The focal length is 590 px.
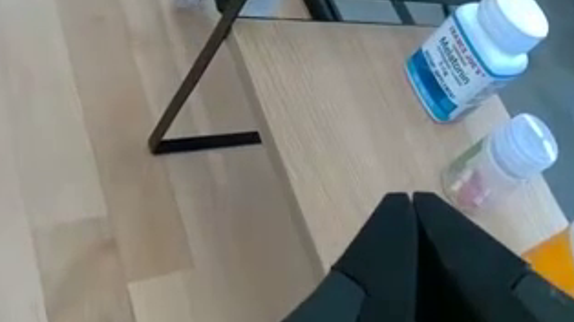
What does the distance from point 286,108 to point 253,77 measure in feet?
0.08

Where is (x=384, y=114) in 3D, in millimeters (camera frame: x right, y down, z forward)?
(60, -28, 354)

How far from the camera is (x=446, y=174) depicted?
345 millimetres

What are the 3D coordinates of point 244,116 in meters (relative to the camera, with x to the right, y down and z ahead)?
(-0.034, -0.038, 0.498)

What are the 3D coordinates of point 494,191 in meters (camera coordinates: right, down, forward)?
(0.115, 0.017, 0.319)

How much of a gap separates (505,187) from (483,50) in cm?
8.0

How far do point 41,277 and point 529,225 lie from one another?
0.977 ft

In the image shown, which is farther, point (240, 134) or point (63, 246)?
point (240, 134)

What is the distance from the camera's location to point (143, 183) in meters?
0.43

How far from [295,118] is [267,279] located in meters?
0.16

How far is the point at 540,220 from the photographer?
369 mm

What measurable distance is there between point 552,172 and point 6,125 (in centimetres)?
211.9

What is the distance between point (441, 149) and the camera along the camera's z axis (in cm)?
36.1

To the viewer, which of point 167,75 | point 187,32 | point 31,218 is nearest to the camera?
point 31,218

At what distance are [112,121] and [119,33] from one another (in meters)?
0.08

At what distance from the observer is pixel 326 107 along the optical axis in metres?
0.33

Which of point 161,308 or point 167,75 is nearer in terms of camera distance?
point 161,308

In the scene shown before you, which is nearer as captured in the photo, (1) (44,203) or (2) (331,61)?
(2) (331,61)

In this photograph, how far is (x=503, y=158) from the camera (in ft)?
1.00

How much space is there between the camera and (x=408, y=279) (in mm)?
75

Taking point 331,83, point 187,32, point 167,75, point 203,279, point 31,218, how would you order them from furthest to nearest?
point 187,32, point 167,75, point 203,279, point 31,218, point 331,83

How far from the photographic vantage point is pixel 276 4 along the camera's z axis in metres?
0.58

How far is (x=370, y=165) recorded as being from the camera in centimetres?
32.8
